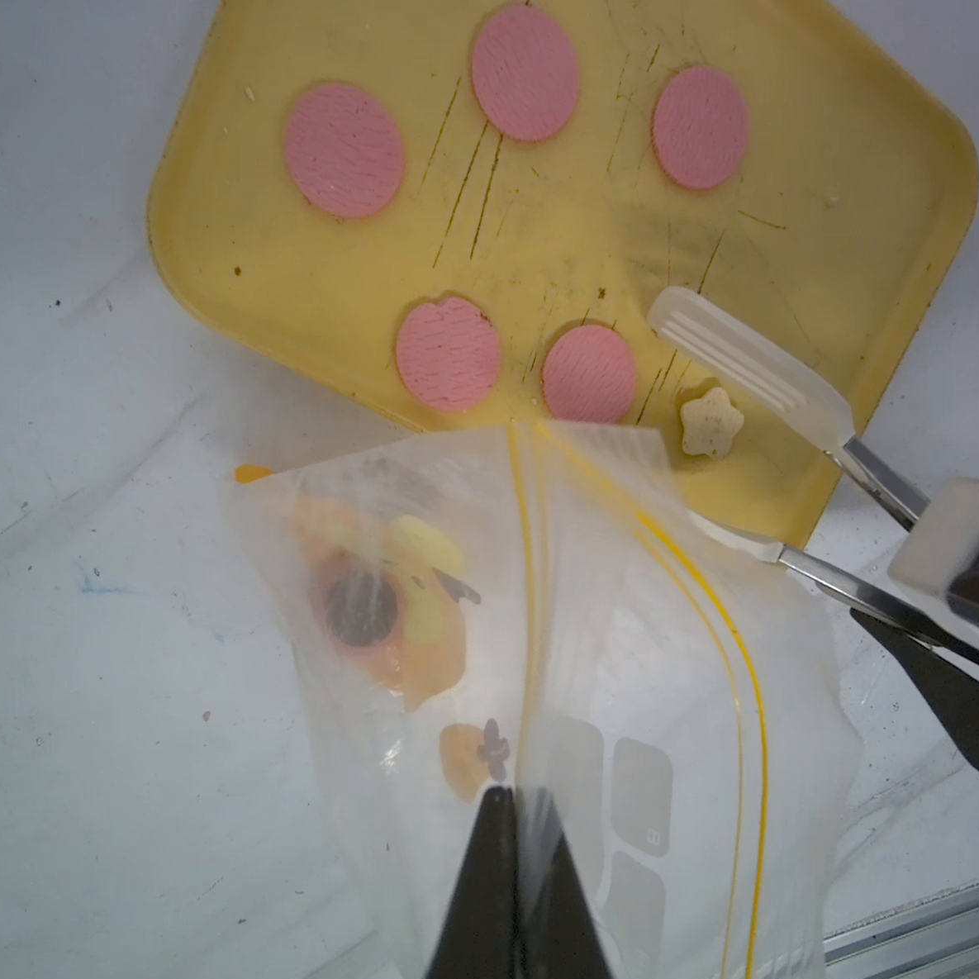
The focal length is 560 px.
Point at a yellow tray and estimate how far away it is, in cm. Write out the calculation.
Location: (554, 229)
Opposite edges: (190, 85), (926, 307)
Size in the image = sqrt((926 - 190)^2 + (307 - 85)^2) = 769 px
Actual size: about 31.9 cm
Distance from the camera = focal length * actual size / size in the image = 560 * 31.9 / 769 = 23.2 cm
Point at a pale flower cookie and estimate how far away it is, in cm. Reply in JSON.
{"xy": [708, 415], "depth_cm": 25.4}
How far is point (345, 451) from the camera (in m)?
0.229
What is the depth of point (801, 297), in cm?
25.4
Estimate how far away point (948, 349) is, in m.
0.279
